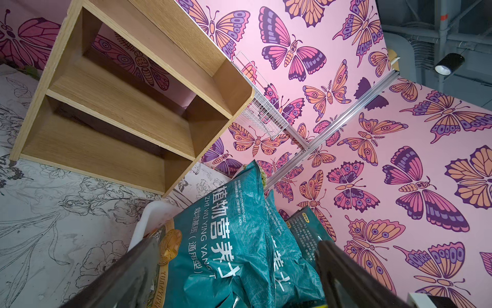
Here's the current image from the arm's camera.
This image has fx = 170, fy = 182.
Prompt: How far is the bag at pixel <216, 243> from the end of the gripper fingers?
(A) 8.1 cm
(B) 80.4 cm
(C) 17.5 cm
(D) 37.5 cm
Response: (C) 17.5 cm

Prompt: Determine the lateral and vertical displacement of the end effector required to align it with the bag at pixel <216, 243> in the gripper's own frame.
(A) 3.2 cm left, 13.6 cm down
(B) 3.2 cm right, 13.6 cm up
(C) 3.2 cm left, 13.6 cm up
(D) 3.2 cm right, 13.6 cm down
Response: (A) 3.2 cm left, 13.6 cm down

